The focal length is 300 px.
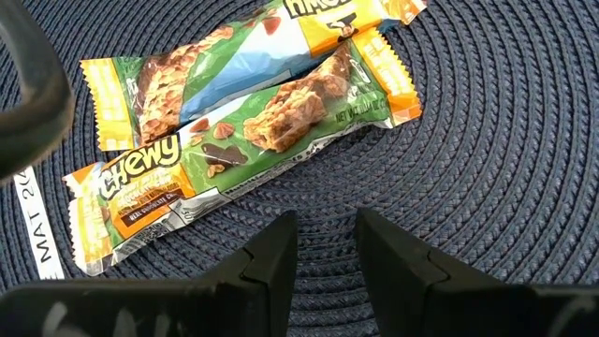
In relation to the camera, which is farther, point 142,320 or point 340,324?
point 340,324

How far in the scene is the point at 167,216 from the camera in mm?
106

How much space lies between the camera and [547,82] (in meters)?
0.111

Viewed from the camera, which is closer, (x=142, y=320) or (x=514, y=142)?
(x=142, y=320)

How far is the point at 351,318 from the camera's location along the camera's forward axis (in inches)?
4.03

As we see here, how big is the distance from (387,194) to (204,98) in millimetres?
77

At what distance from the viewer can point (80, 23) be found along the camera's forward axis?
0.146m

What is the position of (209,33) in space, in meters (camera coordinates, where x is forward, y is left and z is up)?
(0.136, 0.042, 0.063)

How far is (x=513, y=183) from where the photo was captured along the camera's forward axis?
104mm

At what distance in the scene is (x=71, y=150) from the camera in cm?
12.8

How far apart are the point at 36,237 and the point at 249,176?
0.093 meters

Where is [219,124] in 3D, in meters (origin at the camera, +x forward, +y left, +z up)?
(0.108, 0.029, 0.017)

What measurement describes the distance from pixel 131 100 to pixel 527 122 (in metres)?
0.150

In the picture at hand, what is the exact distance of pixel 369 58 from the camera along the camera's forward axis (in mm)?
115

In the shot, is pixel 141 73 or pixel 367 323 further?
pixel 141 73

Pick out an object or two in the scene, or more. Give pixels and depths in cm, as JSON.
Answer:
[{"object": "blue bar", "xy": [215, 76], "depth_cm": 11.4}, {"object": "green bar", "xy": [234, 149], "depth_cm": 10.6}]

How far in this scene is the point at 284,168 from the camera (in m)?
0.112

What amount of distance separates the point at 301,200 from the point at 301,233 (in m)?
0.012
